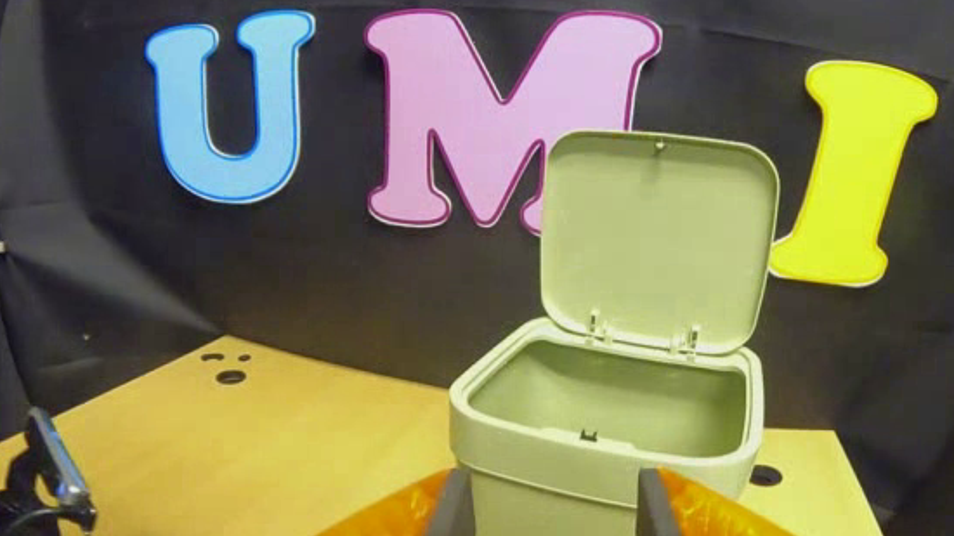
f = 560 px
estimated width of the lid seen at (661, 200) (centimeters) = 19
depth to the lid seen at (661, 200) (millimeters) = 441
